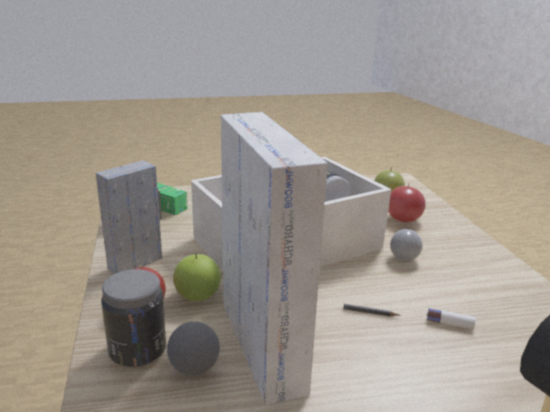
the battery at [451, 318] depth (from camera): 747mm
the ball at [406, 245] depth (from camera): 889mm
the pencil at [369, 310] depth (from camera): 770mm
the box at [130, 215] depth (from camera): 819mm
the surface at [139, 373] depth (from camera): 640mm
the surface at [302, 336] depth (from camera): 576mm
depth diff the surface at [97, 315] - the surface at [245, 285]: 115mm
